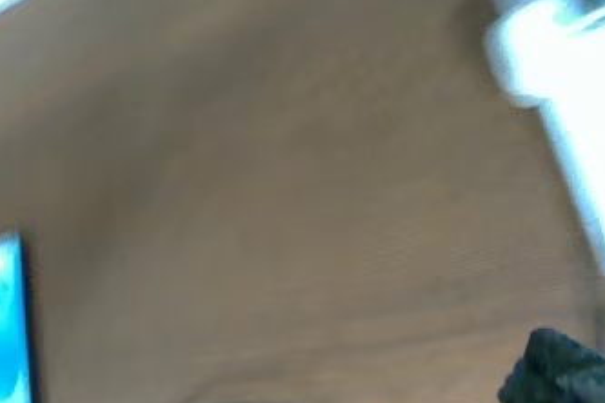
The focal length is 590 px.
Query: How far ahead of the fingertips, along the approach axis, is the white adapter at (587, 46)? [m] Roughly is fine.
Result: 0.23 meters
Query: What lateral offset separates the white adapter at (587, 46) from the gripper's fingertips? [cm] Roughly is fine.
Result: right by 18 centimeters
